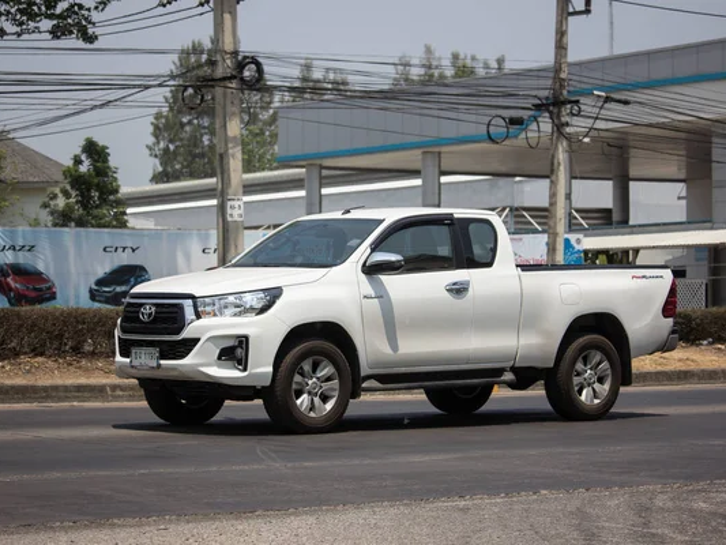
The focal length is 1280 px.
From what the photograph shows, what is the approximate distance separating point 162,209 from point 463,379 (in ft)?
207

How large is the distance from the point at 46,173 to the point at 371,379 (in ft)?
157

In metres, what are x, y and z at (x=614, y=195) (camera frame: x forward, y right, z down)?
(54.86, 10.82, -3.30)

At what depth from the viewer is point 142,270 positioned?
34698 mm

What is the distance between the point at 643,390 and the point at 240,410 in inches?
287

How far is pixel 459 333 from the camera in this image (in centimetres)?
1181

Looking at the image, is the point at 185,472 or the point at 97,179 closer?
the point at 185,472

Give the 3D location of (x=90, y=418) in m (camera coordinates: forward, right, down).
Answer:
(12.61, -2.68, 1.44)

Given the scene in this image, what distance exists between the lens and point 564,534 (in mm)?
6684

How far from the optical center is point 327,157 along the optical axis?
163ft

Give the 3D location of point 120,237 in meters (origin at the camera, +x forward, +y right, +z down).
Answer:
(34.36, -6.50, -0.93)

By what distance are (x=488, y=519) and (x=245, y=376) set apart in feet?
12.6

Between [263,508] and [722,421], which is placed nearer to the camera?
[263,508]

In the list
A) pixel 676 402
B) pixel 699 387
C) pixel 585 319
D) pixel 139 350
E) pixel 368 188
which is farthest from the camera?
pixel 368 188

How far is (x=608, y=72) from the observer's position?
4154 centimetres

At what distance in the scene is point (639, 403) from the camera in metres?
15.7

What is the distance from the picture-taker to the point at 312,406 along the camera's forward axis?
35.7 feet

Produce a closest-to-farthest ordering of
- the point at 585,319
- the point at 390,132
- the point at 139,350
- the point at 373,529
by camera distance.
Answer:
the point at 373,529, the point at 139,350, the point at 585,319, the point at 390,132

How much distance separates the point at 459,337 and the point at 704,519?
4.81m

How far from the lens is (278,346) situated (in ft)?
35.0

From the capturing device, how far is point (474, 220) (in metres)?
12.4

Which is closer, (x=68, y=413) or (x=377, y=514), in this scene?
(x=377, y=514)

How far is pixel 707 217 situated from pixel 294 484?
52924mm
